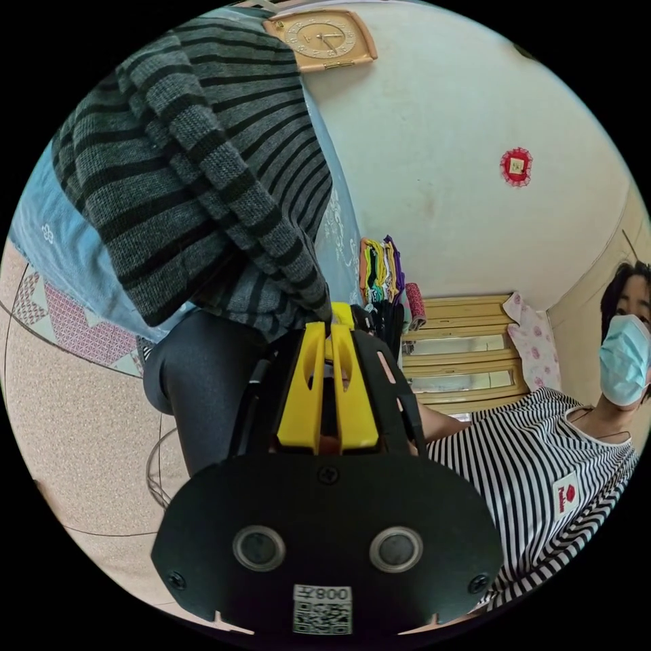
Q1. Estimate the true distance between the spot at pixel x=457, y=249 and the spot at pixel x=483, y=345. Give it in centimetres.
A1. ~109 centimetres

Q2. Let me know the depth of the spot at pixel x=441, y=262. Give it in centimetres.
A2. ~148 centimetres

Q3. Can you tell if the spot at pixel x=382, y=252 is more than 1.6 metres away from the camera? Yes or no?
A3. No

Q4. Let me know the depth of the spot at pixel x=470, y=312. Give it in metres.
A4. ~1.77 metres

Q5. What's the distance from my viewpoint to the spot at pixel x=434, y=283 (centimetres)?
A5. ~177 centimetres

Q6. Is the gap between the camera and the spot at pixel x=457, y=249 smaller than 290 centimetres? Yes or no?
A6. Yes

